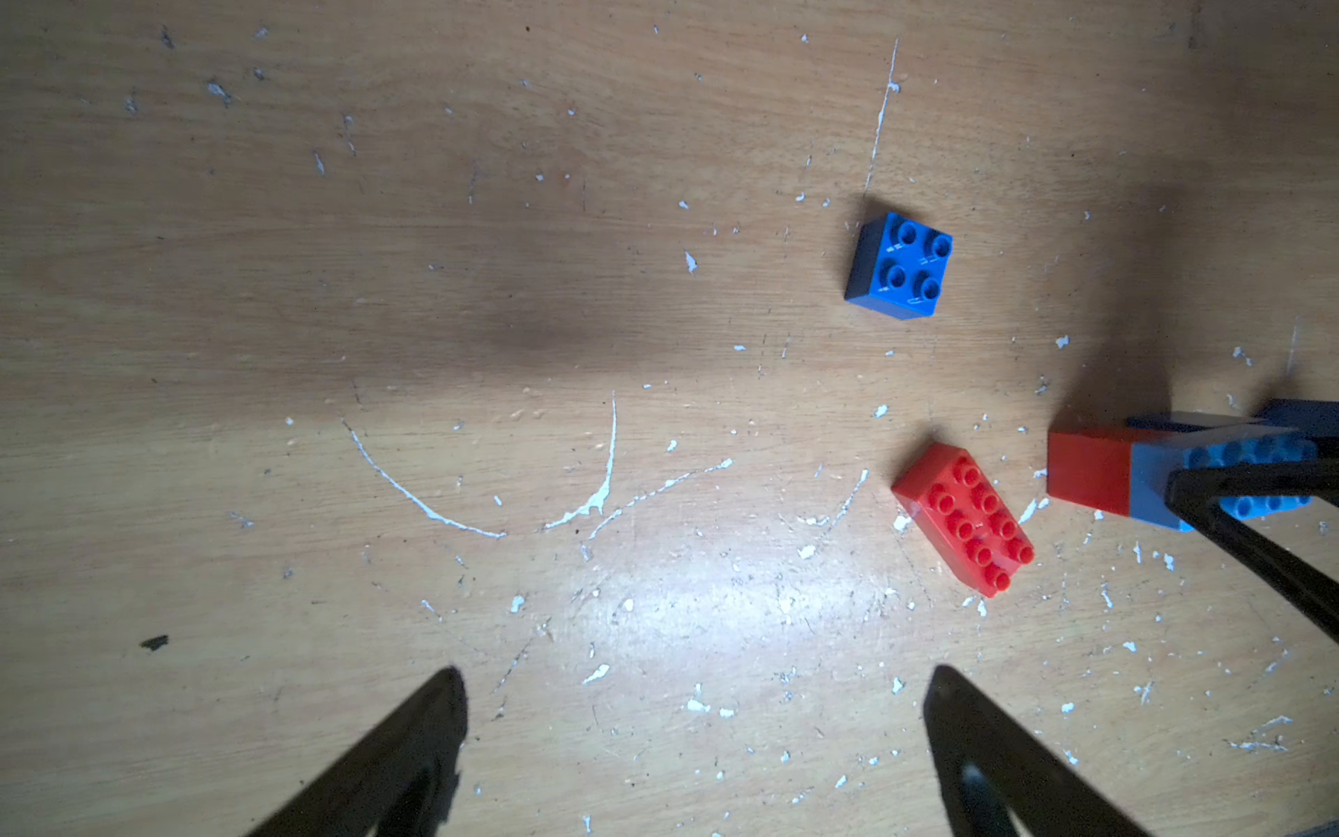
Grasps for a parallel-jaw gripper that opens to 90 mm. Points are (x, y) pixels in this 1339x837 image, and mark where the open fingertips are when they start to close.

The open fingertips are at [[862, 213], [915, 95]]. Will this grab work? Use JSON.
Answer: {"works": false, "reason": "finger_hits_object"}

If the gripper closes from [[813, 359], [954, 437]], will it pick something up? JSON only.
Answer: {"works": false, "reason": "misses"}

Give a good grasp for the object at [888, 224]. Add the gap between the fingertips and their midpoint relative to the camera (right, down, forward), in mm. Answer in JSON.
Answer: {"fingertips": [[884, 202], [896, 337]], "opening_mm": 55, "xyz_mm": [94, -61, 207]}

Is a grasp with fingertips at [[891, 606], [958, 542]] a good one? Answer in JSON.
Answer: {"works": false, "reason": "finger_hits_object"}

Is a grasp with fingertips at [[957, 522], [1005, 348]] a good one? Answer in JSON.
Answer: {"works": false, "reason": "finger_hits_object"}

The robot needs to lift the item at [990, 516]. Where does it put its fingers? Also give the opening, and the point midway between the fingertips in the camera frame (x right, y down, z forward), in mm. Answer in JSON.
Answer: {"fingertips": [[917, 558], [993, 476]], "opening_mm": 54, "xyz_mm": [136, 45, 230]}

